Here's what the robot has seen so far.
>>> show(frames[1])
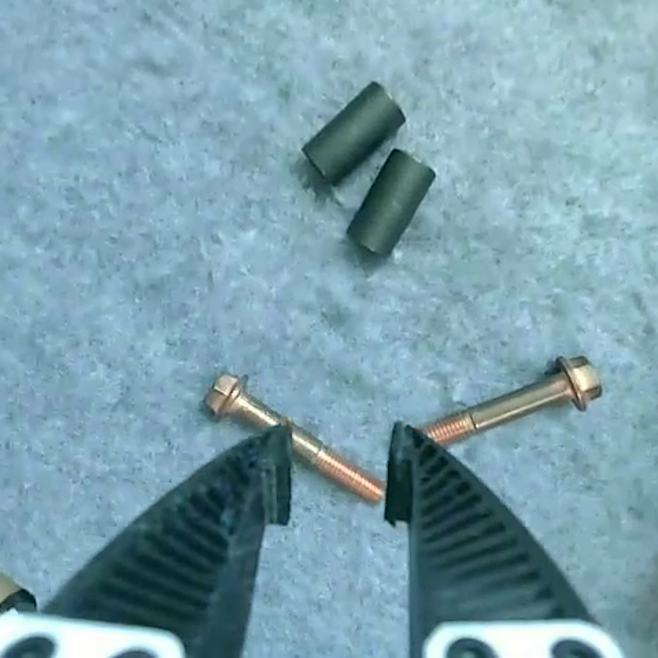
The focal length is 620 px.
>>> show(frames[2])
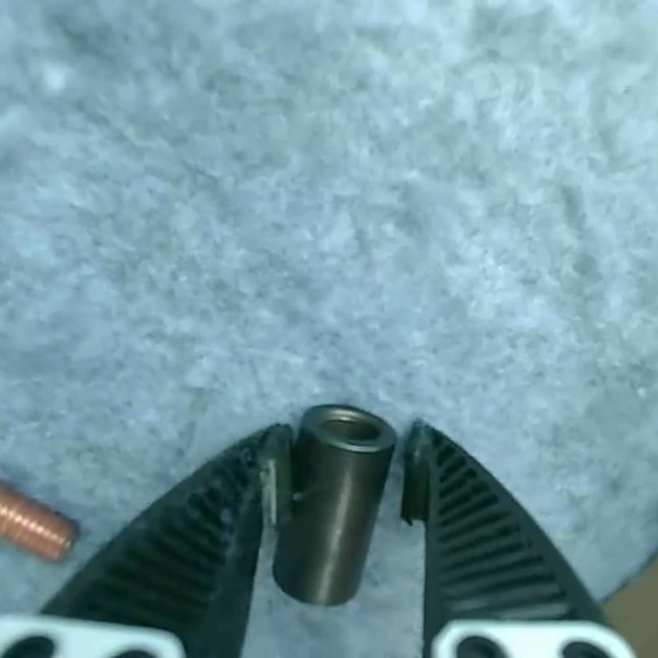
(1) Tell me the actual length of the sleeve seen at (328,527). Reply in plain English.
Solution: Probably 3.7cm.
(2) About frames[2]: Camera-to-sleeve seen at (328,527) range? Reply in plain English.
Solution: 11.0cm from the camera.
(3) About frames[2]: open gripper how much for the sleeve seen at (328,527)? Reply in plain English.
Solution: 1.6cm wide.
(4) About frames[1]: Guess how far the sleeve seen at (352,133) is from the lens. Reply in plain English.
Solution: Around 20.9cm.
